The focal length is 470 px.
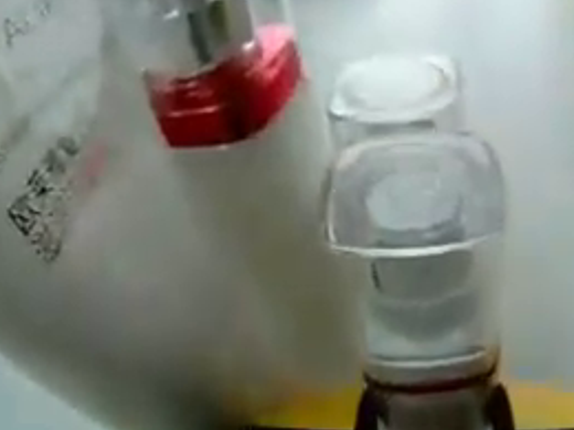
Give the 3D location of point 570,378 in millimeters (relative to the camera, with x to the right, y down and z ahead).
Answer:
(103, 65, 146)

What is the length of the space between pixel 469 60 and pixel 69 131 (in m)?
0.359

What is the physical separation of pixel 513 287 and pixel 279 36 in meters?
0.148

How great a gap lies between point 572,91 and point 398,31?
19.2cm

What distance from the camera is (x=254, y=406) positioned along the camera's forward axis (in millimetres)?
95

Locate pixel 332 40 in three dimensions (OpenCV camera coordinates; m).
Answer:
(0.039, -0.169, 0.435)

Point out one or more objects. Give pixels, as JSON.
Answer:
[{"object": "clear cap", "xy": [424, 250]}]

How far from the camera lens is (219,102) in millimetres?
94

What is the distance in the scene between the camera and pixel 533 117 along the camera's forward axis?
0.269 meters

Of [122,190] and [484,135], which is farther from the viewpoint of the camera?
[484,135]

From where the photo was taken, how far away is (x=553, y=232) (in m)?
0.199

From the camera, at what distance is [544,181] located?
8.85 inches

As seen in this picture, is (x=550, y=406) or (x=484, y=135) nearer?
(x=550, y=406)

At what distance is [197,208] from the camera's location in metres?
0.085

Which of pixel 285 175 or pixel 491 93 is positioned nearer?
pixel 285 175

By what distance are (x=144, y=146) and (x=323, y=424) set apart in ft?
0.218

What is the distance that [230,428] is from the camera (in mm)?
91

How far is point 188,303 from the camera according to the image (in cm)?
7.7
